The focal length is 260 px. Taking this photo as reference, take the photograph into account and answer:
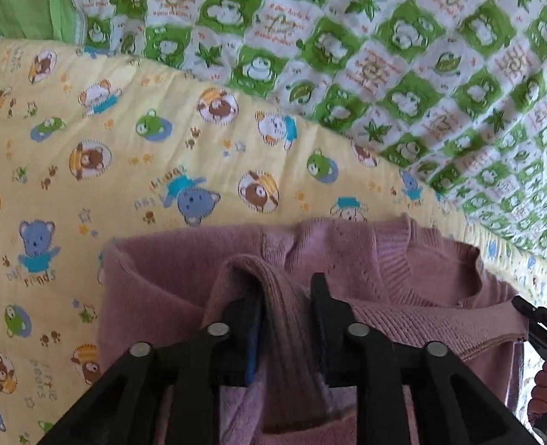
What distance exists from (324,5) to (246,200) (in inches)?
5.85

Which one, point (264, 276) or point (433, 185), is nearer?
point (264, 276)

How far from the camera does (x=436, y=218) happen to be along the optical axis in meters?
0.244

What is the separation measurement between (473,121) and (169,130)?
0.258 metres

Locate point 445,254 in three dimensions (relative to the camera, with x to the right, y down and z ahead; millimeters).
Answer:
(173, 34, 221)

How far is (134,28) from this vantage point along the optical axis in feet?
0.477

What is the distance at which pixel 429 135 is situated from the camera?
8.02 inches

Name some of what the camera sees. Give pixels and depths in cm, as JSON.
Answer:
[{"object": "bed sheet", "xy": [81, 165], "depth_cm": 13.0}, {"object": "quilt", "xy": [377, 34], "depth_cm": 14.3}, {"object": "purple sweater", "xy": [377, 263], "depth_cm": 17.8}]

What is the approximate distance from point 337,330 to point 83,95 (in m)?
0.219

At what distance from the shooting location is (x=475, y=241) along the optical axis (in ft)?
0.927

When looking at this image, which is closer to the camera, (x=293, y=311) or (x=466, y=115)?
(x=293, y=311)

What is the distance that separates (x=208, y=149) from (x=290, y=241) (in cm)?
8.4

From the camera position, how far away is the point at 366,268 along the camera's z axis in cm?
17.6

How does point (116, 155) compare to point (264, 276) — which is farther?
point (116, 155)

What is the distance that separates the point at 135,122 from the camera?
153 millimetres

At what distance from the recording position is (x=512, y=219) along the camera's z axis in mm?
277

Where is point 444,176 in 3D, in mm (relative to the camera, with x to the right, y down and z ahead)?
(190, -50, 242)

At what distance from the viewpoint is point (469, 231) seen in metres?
0.279
